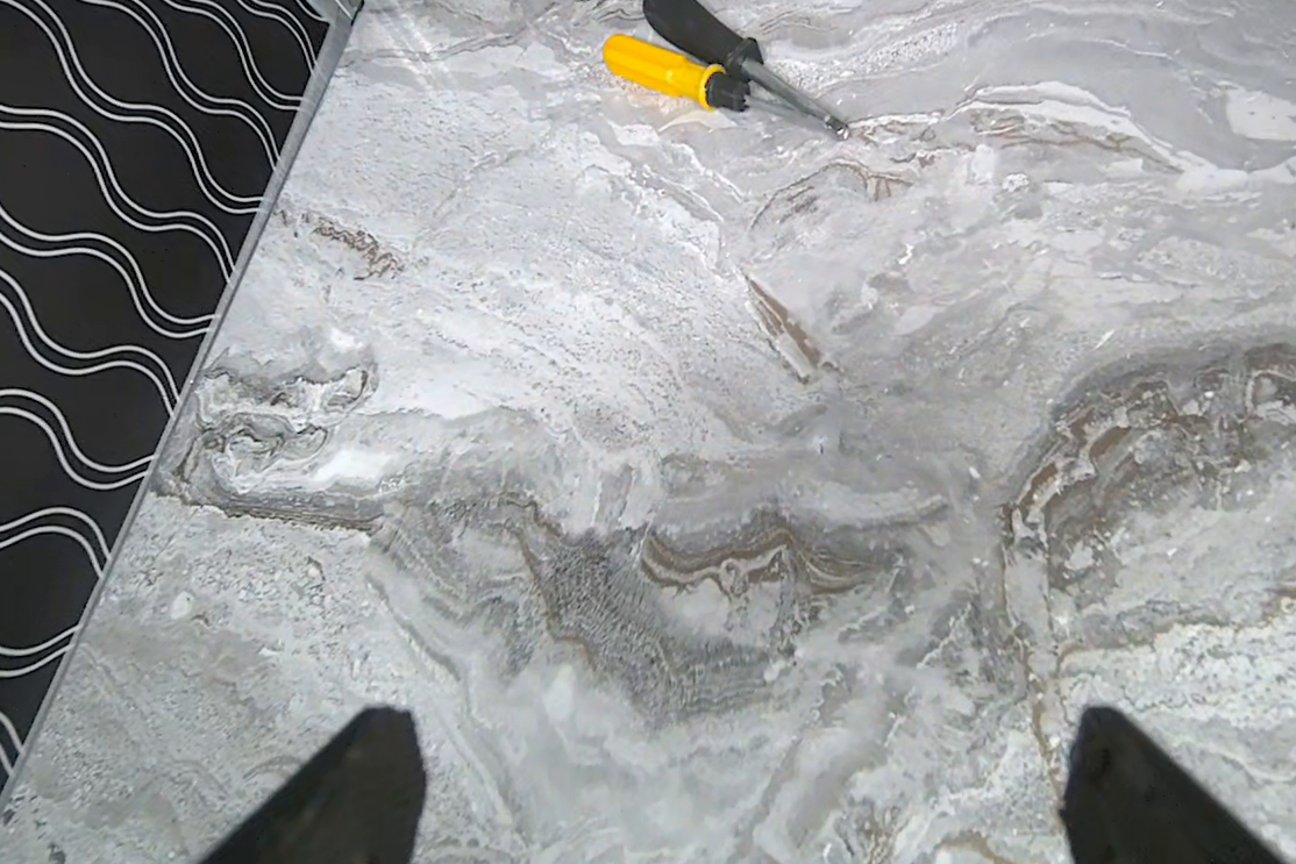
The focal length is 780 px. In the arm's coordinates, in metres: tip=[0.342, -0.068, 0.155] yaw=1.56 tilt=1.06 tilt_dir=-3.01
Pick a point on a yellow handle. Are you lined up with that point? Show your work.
Yellow handle: pixel (638, 58)
Where the gripper would land if lowered vertically: (880, 809)
Offset right in the image ≈ -0.082 m
Offset up in the image ≈ 0.284 m
Image right, in the arm's axes = (cos(yaw), sin(yaw)) = (cos(1.56), sin(1.56)) = (0.011, 1.000)
Image up, in the arm's axes = (-sin(yaw), cos(yaw)) = (-1.000, 0.011)
Move = offset right × image right + offset up × image up = -0.082 × (0.011, 1.000) + 0.284 × (-1.000, 0.011) = (-0.285, -0.079) m
Goal = tip + move = (0.342, -0.068) + (-0.285, -0.079) = (0.057, -0.147) m
Length of the move = √((-0.285)² + (-0.079)²) = 0.296 m
Lined up (within 0.02 m)? 0.296 ≥ 0.02, so no
